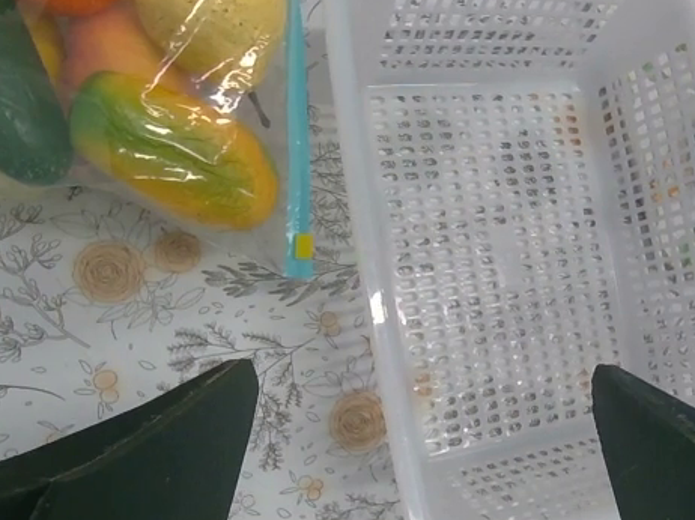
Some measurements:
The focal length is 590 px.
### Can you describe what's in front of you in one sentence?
A clear bag with a blue edge holding colorful fruit-like items lies beside a white perforated plastic basket on a surface with a floral pattern, with two dark gripper fingers at the bottom of the view.

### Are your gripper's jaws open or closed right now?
They are open.

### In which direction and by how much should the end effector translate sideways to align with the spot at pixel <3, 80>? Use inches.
7.3 to the left

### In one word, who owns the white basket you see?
Unknown

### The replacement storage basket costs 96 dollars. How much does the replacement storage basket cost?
96 dollars

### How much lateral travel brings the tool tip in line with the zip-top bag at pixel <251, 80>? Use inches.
3.6 to the left

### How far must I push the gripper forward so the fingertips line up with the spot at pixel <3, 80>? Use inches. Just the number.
6.2

